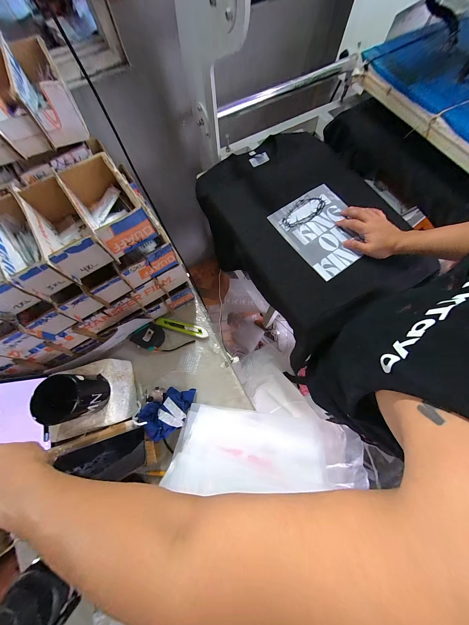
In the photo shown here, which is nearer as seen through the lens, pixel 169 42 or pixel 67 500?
pixel 67 500

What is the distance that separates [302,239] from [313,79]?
2.025ft

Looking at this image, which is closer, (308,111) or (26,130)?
(26,130)

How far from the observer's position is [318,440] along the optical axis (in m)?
0.536

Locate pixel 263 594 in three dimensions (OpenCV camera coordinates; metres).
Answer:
(0.018, 0.173, 0.124)

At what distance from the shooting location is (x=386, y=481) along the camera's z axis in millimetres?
1111

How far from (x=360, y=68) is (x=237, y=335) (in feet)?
4.064

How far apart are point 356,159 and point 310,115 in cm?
42.3

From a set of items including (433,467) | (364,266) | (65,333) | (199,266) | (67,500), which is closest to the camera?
(433,467)

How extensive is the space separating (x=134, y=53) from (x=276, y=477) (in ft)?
4.033

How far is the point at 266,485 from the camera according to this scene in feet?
1.471

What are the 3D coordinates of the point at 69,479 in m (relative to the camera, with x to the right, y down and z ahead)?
(-0.205, 0.207, 0.251)

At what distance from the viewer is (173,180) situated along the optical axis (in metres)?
1.035

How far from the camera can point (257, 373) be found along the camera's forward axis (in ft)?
2.568

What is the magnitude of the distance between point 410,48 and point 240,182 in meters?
0.595

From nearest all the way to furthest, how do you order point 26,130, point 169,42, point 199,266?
point 26,130, point 169,42, point 199,266

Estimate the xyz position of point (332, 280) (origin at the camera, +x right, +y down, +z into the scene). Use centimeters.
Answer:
(24.2, -7.9, 50.2)

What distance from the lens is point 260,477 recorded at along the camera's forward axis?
45.9cm

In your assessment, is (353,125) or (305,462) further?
(353,125)

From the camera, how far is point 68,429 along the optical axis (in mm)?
430

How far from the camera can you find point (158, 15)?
514mm

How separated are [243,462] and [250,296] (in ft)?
2.958

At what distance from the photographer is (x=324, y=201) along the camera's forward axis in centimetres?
57.5
